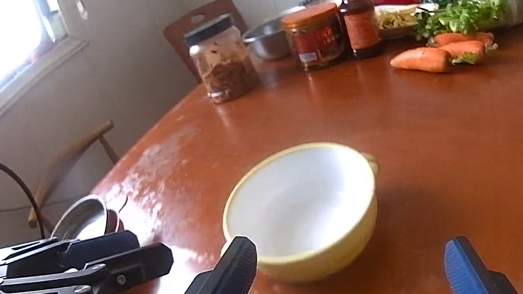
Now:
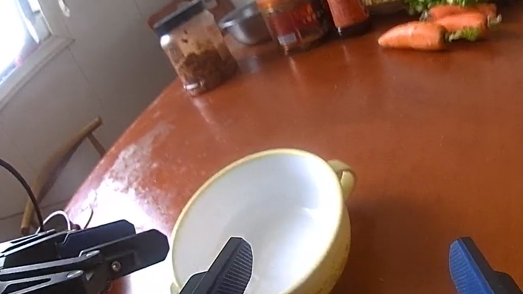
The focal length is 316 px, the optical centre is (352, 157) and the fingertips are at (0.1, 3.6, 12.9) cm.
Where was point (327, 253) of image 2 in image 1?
[358, 224]
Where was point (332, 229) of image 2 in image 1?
[363, 205]
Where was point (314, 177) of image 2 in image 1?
[348, 165]
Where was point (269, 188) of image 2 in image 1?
[307, 175]
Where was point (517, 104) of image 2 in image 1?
[508, 116]
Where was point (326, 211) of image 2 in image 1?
[358, 191]
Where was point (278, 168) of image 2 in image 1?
[316, 159]
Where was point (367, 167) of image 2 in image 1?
[384, 163]
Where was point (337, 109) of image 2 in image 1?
[356, 119]
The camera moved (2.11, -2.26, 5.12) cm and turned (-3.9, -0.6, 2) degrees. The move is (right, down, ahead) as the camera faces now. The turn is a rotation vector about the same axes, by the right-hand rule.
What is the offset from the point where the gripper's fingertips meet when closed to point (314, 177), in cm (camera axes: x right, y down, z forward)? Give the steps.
In image 1: (348, 165)
Lens distortion: small
With the camera's turn undone = (348, 165) rotated by (3.9, 0.6, -2) degrees = (351, 144)
Parallax in x = 351 − 314 = 37 px
Pixels from centre = 351 − 352 = -1 px
Depth = (focal length × move right − pixels from centre × move ahead) ÷ parallax = (316 × 2.11 − (-1) × 5.12) ÷ 37 = (666.76 − (-5.12)) ÷ 37 = 671.88 ÷ 37 = 18.2 cm
Right of the camera = (x − centre x) × depth ÷ focal length = (314 − 352) × 18.2 ÷ 316 = -2.2 cm
Down from the camera = (y − centre y) × depth ÷ focal length = (177 − 157) × 18.2 ÷ 316 = 1.2 cm
Offset = (right, down, depth) − fingertips = (-2.2, 1.2, 18.2) − (0.1, 3.6, 12.9) = (-2.3, -2.4, 5.3) cm
Between the fingers? no
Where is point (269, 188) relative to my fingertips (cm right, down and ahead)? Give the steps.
In image 1: (307, 175)
Lens distortion: small
With the camera's turn undone = (307, 175) rotated by (3.9, 0.6, -2) degrees = (311, 155)
Parallax in x = 311 − 269 = 42 px
Pixels from centre = 311 − 352 = -41 px
Depth = (focal length × move right − pixels from centre × move ahead) ÷ parallax = (316 × 2.11 − (-41) × 5.12) ÷ 42 = (666.76 − (-209.92)) ÷ 42 = 876.68 ÷ 42 = 20.9 cm
Right of the camera ≈ -5.7 cm
Down from the camera ≈ 2.1 cm
Offset = (right, down, depth) − fingertips = (-5.7, 2.1, 20.9) − (0.1, 3.6, 12.9) = (-5.8, -1.5, 8.0) cm
Between the fingers? no
